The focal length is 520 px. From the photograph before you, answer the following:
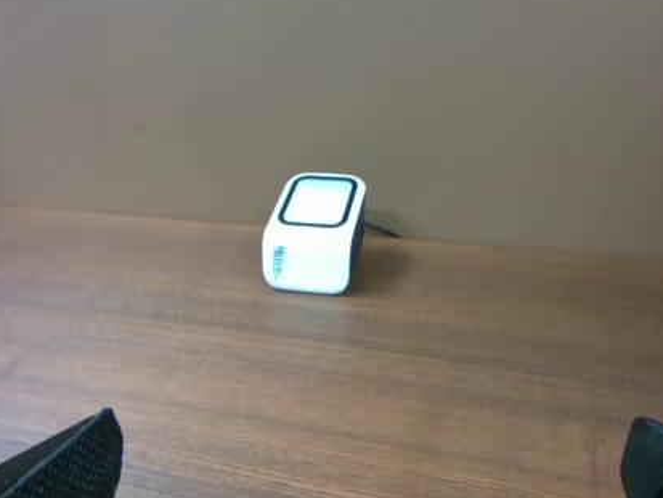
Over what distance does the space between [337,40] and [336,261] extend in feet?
0.807

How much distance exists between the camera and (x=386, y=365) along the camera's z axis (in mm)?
412

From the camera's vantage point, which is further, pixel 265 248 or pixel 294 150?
pixel 294 150

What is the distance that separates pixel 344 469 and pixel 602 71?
45.0cm

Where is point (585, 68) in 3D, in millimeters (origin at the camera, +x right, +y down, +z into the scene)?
(257, -183, 505)

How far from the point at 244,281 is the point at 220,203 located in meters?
0.182

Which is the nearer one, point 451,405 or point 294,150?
point 451,405

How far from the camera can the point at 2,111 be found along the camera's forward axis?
0.732 metres

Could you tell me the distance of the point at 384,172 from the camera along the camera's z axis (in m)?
0.613

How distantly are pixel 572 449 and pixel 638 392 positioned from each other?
3.46 inches

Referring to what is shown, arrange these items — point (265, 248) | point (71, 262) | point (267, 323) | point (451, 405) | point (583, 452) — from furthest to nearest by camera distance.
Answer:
point (71, 262) > point (265, 248) > point (267, 323) > point (451, 405) > point (583, 452)

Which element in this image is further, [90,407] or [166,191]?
[166,191]

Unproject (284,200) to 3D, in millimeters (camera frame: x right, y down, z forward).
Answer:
(-47, -51, 550)

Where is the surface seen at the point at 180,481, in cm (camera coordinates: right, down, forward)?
(-9.0, 13.9, 31.8)

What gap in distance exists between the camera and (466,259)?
57.9cm

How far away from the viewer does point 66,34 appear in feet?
2.155

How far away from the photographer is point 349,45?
22.25 inches

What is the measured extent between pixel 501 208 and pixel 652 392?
0.276 m

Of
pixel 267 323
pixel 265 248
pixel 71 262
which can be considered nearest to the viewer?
pixel 267 323

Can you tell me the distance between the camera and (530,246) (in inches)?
23.58

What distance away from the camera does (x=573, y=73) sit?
51.0cm

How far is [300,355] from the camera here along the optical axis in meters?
0.429

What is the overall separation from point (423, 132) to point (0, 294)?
1.541 feet
